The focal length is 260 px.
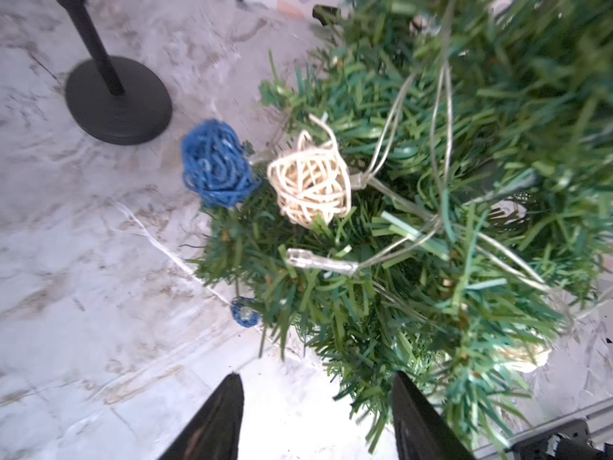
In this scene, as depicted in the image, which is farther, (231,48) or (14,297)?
(231,48)

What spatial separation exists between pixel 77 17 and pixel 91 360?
31.6cm

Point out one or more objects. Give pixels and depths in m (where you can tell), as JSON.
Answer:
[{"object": "smaller blue ball", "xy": [245, 312]}, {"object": "cream ball", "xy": [309, 184], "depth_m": 0.094}, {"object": "string light", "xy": [325, 263]}, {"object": "loose strand", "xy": [174, 258]}, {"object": "microphone stand", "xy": [118, 103], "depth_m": 0.339}]

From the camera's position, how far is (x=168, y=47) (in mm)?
400

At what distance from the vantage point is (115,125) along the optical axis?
1.093 ft

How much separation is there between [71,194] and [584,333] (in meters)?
0.946

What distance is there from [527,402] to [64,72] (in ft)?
2.825

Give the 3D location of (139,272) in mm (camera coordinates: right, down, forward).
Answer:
(-198, 48, 316)

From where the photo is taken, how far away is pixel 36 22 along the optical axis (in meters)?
0.354

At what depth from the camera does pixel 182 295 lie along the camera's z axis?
1.060 feet

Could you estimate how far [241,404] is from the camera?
0.088 meters

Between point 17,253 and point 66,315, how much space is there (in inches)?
3.12

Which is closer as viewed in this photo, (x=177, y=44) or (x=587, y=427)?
(x=177, y=44)

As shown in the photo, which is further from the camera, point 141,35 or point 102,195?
point 141,35

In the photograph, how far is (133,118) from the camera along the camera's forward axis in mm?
341

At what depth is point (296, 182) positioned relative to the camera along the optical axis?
0.309ft

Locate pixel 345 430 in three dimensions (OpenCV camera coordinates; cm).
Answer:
(5.4, 25.5, 33.9)

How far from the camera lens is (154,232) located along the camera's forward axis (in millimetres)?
331
